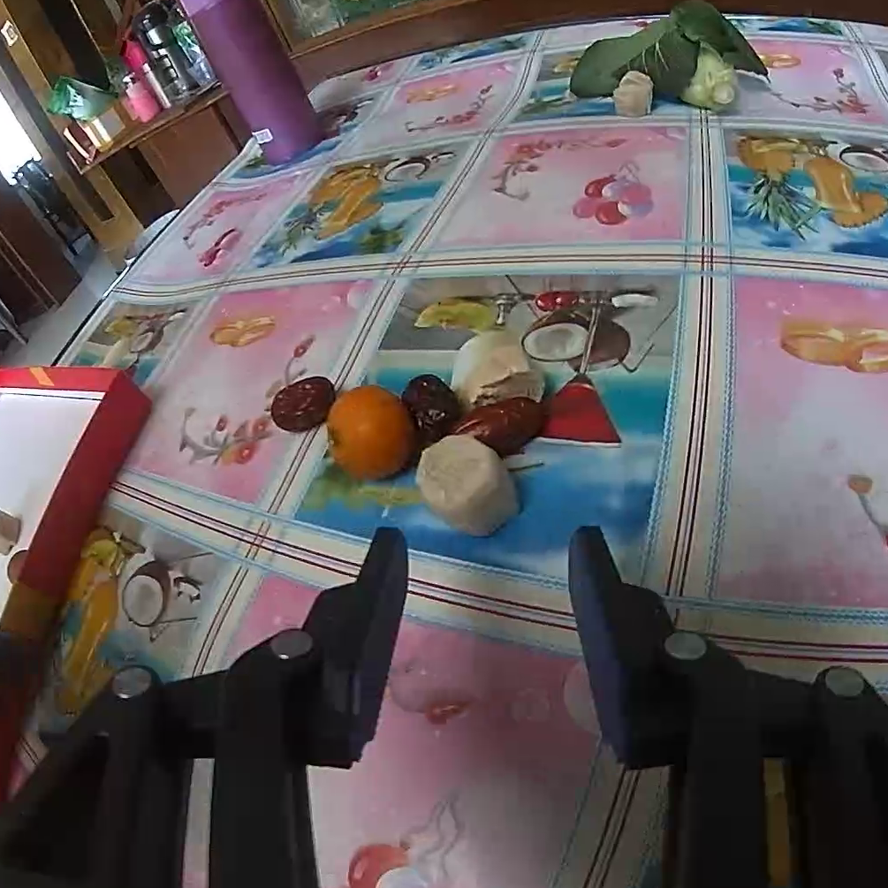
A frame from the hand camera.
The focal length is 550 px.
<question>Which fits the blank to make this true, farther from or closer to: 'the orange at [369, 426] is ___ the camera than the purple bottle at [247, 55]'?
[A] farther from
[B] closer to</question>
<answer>[B] closer to</answer>
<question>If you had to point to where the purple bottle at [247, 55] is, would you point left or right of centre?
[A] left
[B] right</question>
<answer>[A] left</answer>
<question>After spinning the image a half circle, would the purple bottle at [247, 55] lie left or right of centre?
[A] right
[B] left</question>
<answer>[A] right</answer>
